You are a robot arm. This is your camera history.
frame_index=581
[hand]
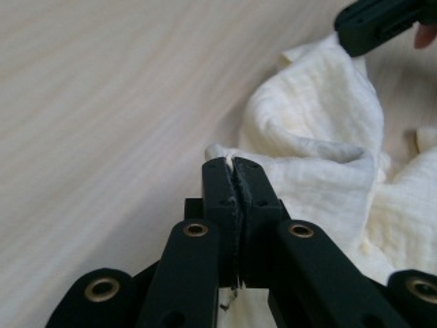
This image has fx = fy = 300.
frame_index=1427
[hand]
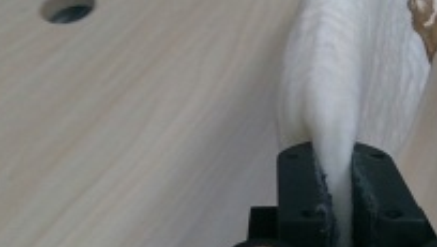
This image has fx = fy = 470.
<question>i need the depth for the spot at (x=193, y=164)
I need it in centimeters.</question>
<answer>33.4</answer>
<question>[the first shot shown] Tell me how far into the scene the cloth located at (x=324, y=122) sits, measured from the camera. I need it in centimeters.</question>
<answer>18.1</answer>
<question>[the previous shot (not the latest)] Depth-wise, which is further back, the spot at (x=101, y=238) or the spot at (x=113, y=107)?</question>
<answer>spot at (x=113, y=107)</answer>
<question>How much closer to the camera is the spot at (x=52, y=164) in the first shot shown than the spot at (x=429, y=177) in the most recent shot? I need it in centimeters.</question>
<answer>15.1</answer>
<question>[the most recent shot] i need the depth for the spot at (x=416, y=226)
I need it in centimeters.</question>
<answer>7.0</answer>
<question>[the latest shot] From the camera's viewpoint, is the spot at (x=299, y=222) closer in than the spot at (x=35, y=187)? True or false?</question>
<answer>true</answer>
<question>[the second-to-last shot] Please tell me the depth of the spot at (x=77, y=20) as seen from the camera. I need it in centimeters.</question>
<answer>22.3</answer>
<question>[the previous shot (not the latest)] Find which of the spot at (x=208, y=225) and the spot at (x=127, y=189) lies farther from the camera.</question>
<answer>spot at (x=127, y=189)</answer>
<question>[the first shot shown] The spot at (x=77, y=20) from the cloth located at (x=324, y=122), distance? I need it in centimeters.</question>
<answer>19.7</answer>
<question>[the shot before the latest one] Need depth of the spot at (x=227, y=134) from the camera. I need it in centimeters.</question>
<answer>19.3</answer>
